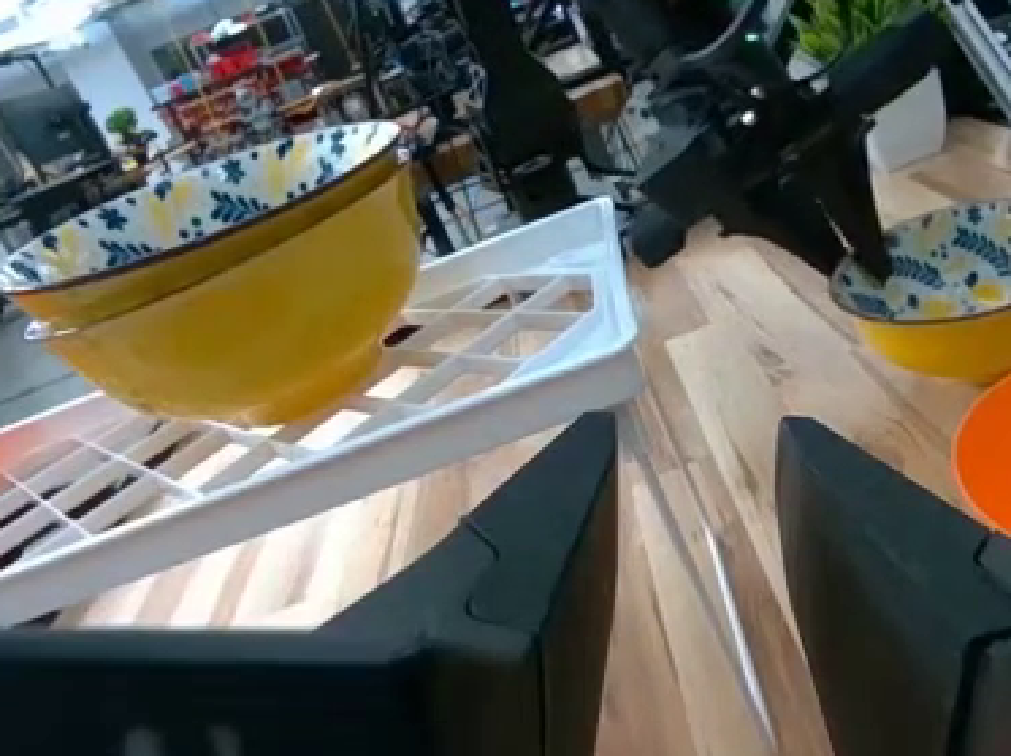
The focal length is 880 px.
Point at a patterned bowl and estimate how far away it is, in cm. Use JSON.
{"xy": [104, 275], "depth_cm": 22.3}
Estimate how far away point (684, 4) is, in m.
0.406
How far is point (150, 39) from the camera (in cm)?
401.9
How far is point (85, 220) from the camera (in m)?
0.286
